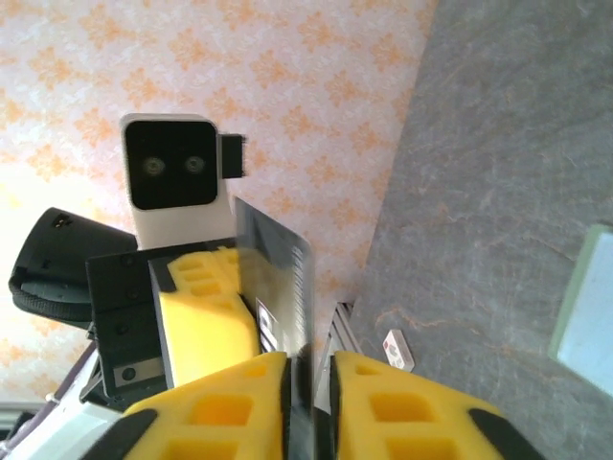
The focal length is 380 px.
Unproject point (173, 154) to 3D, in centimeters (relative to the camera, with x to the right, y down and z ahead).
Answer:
(-6.3, -3.3, 17.3)

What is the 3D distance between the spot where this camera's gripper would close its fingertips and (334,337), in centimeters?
65.5

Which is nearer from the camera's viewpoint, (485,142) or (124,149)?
(124,149)

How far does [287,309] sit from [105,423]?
0.294 metres

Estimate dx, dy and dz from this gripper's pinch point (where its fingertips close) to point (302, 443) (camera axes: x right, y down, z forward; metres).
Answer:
(-0.002, 0.020, 0.001)

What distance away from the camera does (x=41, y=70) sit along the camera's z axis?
1.731 feet

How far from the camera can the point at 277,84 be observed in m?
0.588

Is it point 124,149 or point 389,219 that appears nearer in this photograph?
point 124,149

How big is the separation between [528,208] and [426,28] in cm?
40.1

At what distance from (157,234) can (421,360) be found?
0.368 m

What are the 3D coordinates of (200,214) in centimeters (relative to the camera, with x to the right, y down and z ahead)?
(-5.5, -0.6, 18.8)

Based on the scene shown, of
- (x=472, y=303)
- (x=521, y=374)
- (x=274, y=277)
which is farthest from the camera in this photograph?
(x=472, y=303)

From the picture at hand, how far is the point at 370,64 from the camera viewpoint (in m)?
0.597

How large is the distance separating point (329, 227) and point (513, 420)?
419mm

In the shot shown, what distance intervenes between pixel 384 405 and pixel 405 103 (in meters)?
0.619

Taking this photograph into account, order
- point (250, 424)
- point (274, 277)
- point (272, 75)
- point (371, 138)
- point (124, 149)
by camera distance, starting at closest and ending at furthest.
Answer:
point (250, 424)
point (274, 277)
point (124, 149)
point (272, 75)
point (371, 138)

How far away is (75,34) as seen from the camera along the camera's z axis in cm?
52.2

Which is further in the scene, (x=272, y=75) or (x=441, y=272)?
(x=272, y=75)

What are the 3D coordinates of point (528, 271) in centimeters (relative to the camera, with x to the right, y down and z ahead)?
(18.3, 3.8, 31.3)

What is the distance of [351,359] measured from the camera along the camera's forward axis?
83 mm

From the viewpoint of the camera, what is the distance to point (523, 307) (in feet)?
1.024

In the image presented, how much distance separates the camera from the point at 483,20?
1.389ft

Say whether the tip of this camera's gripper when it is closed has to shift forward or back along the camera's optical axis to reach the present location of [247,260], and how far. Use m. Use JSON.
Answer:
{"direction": "forward", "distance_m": 0.025}

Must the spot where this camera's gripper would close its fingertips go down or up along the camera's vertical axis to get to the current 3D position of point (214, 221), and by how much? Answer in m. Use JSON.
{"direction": "up", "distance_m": 0.038}

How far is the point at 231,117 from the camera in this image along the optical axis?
1.940 feet

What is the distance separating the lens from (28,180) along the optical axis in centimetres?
56.3

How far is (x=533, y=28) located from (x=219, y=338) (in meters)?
0.396
